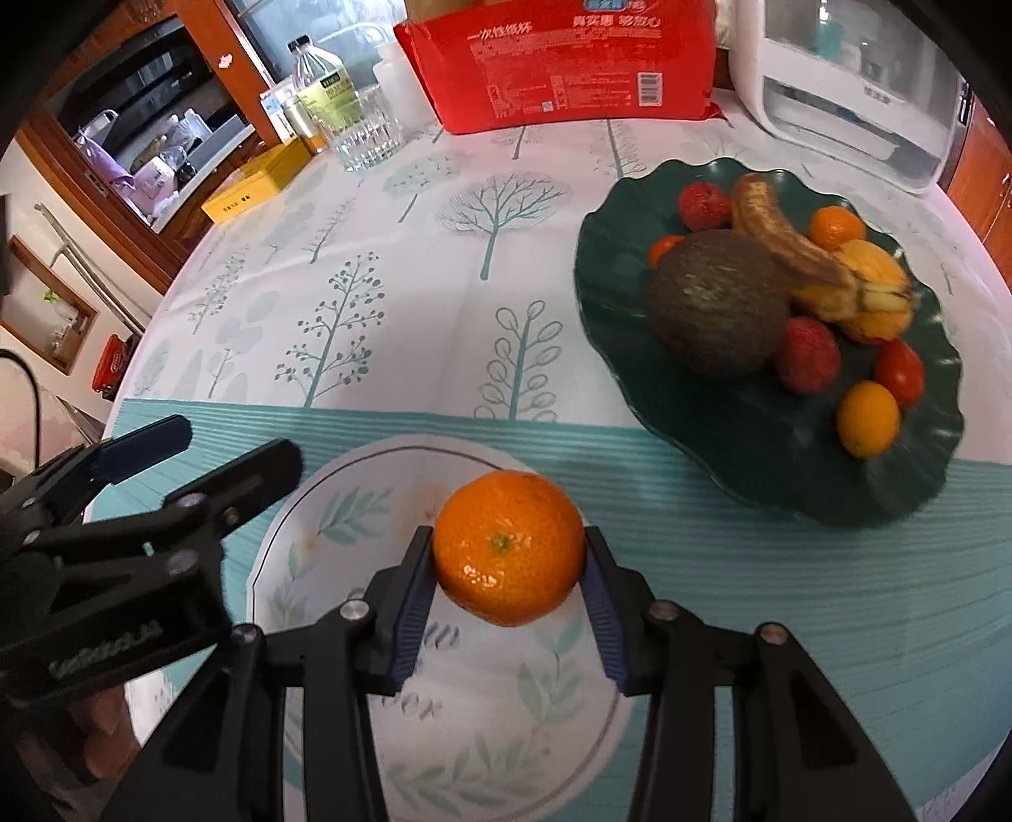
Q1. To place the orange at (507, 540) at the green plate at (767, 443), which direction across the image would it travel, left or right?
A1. right

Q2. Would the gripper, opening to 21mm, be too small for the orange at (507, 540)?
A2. Yes.

